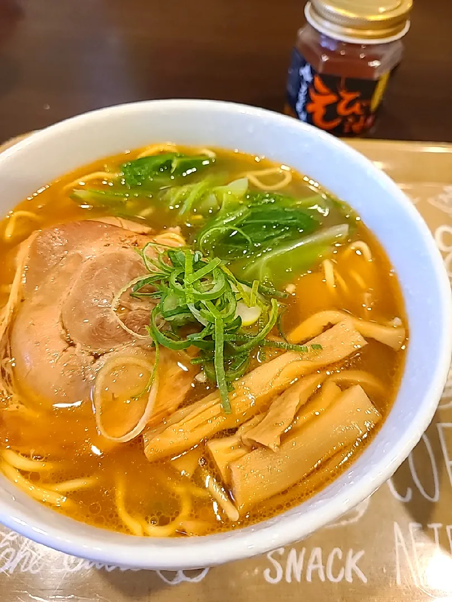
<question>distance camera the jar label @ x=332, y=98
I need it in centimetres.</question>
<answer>Roughly 43 centimetres.</answer>
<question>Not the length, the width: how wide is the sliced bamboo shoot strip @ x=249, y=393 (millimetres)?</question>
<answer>15 millimetres</answer>
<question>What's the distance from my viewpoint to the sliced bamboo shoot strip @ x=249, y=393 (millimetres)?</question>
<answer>About 324 millimetres from the camera.</answer>
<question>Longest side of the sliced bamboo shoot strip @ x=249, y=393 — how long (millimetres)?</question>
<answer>Around 96 millimetres long.</answer>
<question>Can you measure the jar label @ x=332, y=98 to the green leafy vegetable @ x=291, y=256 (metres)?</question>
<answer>0.10 metres</answer>
